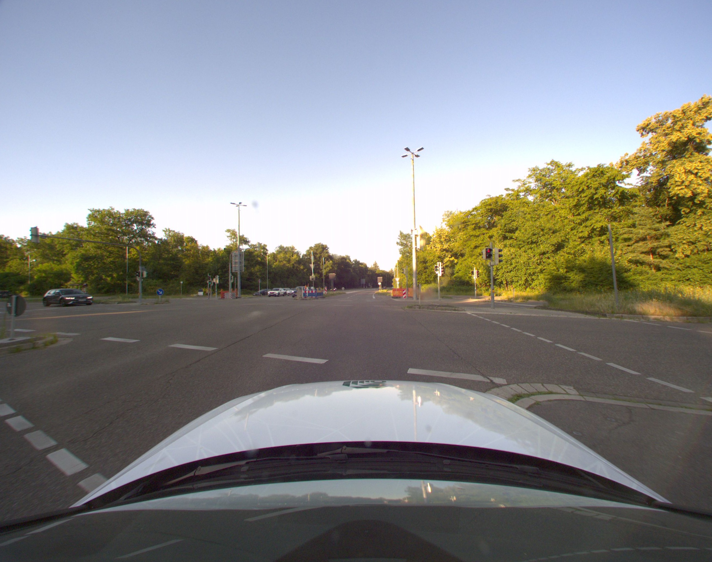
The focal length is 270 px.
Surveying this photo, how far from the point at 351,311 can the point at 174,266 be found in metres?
66.6

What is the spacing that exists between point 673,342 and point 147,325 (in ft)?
53.1

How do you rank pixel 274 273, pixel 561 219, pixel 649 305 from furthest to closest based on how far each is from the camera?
pixel 274 273 > pixel 561 219 > pixel 649 305

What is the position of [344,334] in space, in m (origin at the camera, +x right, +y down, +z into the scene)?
(-0.49, 1.58, 7.72)

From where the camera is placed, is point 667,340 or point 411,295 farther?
point 411,295

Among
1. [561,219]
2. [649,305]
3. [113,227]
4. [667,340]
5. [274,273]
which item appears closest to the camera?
[667,340]

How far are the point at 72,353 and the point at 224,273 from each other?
55.9 m

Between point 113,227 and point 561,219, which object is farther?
point 113,227

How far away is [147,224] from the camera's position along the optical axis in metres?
59.8

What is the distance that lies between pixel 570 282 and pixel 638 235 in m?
7.91

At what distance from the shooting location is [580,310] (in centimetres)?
1114

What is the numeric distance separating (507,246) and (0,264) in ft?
434

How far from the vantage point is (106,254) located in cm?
5357

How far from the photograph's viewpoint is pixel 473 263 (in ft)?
129

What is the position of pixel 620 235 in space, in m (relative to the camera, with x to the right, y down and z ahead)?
(31.65, -5.27, 32.53)

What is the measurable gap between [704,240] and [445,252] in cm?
3337

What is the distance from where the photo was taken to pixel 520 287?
33766 millimetres

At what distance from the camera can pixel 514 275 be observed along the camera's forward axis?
3238 cm

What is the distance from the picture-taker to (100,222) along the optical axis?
53.2 meters

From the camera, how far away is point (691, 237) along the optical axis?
2555 centimetres

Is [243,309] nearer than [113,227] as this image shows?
Yes

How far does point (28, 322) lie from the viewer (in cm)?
1301

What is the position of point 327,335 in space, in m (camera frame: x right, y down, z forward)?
(-0.97, 1.59, 7.72)
